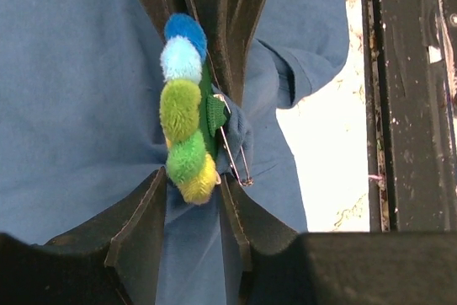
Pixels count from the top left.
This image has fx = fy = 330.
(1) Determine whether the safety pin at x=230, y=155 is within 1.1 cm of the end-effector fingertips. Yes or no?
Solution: no
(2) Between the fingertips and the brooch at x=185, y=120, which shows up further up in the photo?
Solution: the brooch at x=185, y=120
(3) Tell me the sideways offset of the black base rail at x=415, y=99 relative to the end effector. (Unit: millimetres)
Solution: right 190 mm
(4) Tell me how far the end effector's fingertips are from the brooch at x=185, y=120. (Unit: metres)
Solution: about 0.057 m
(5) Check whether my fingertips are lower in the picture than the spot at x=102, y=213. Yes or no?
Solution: no
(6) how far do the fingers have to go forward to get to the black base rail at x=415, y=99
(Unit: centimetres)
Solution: about 12.9 cm
